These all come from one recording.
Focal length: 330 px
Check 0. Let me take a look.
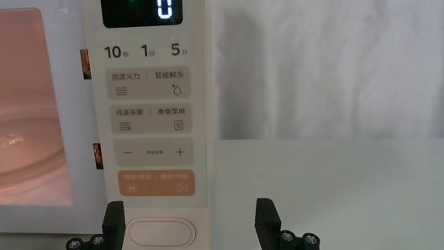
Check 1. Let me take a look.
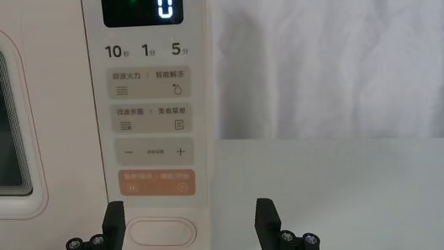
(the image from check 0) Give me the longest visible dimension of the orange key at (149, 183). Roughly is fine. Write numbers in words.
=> six centimetres
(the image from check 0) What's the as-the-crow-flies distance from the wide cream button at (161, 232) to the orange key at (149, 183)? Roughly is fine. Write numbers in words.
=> five centimetres
